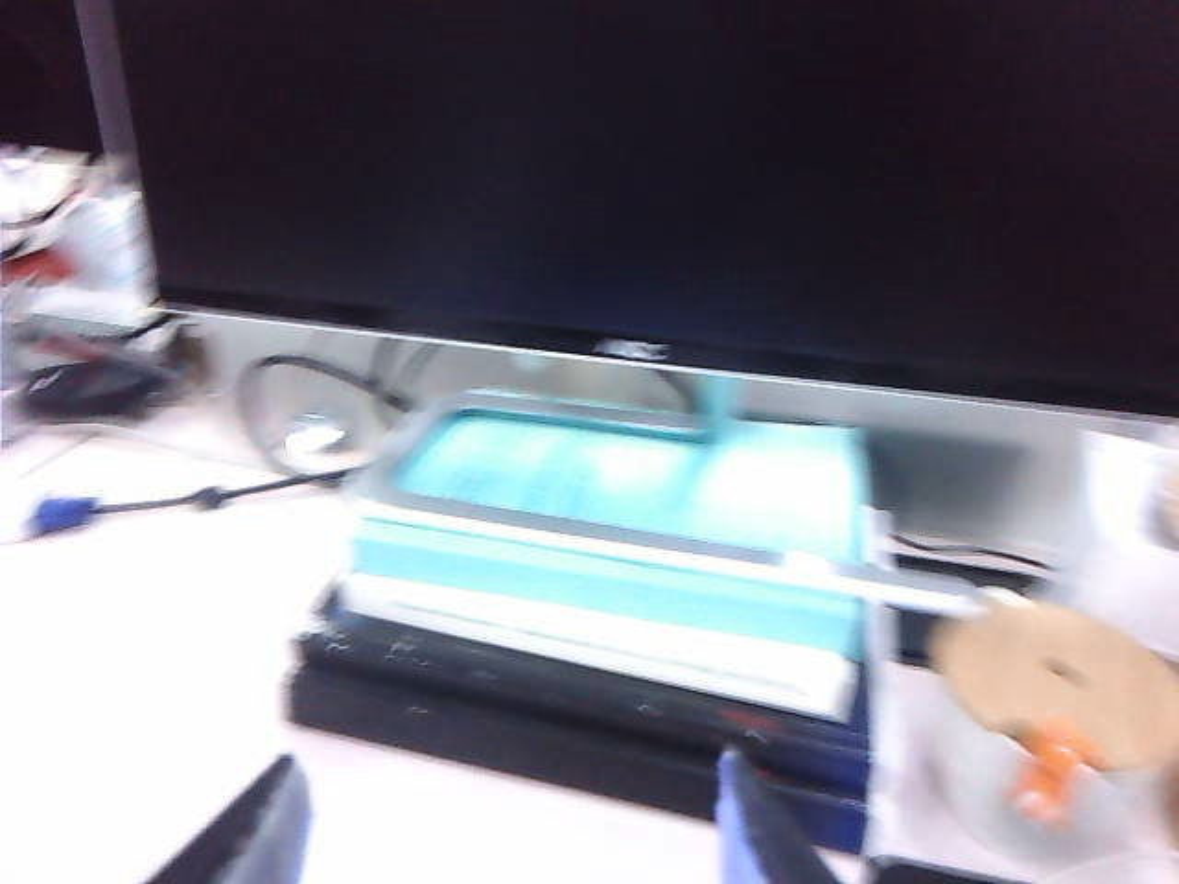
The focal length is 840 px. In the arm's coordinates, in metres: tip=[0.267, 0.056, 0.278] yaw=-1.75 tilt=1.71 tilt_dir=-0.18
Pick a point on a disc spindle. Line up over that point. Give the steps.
Disc spindle: at (1058, 709)
Going straight down, the gripper lands: below the image
Error right in the image ≈ 0.200 m
Error up in the image ≈ 0.209 m
Image right, in the arm's axes = (cos(yaw), sin(yaw)) = (cos(-1.75), sin(-1.75)) = (-0.178, -0.984)
Image up, in the arm's axes = (-sin(yaw), cos(yaw)) = (0.984, -0.178)
Move = error right × image right + error up × image up = 0.200 × (-0.178, -0.984) + 0.209 × (0.984, -0.178) = (0.170, -0.234) m
Target = tip + move = (0.267, 0.056) + (0.170, -0.234) = (0.437, -0.178) m
Distance to move = √(0.170² + (-0.234)²) = 0.289 m
Lined up already (within 0.02 m)? 0.289 ≥ 0.02, so no
